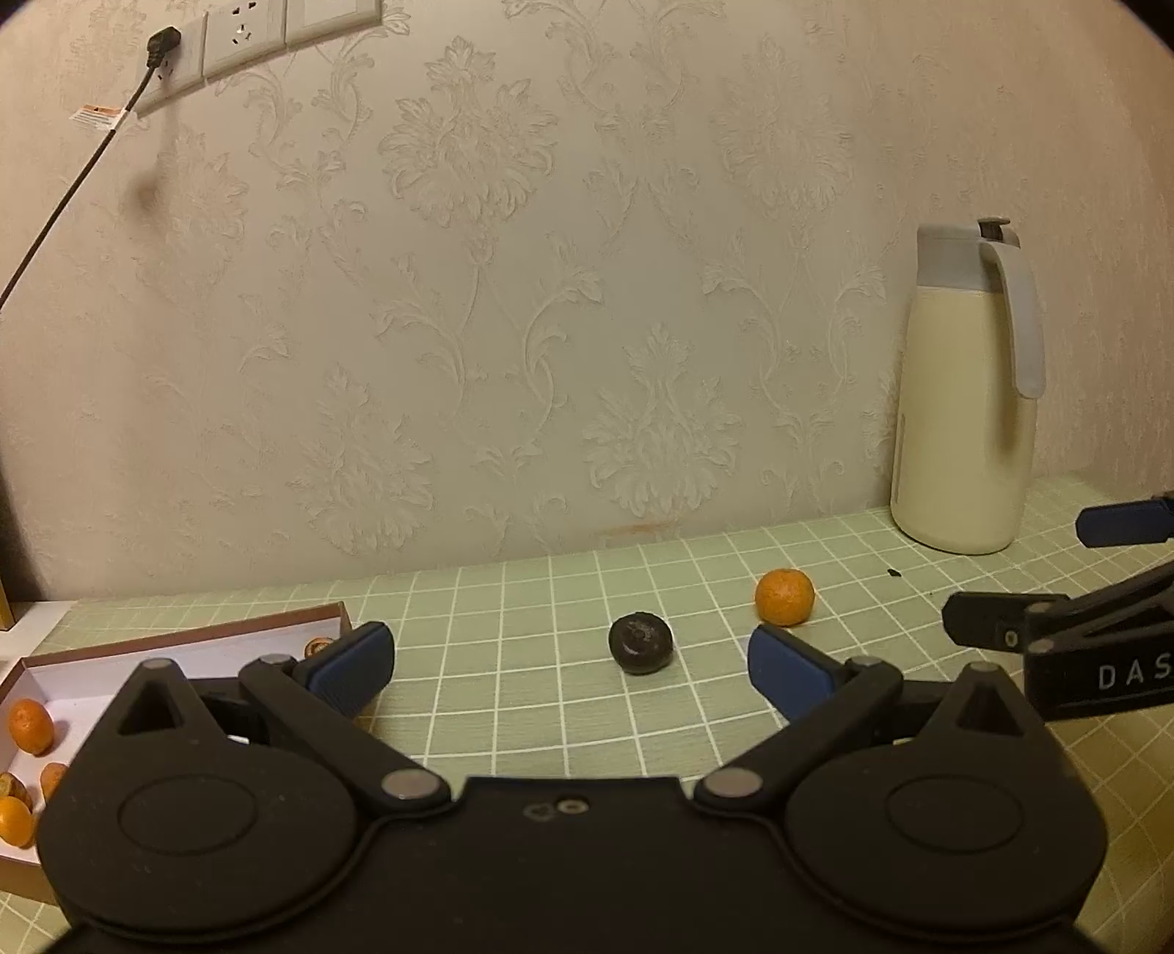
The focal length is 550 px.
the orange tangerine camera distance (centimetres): 33
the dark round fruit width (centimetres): 4
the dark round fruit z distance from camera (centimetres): 31
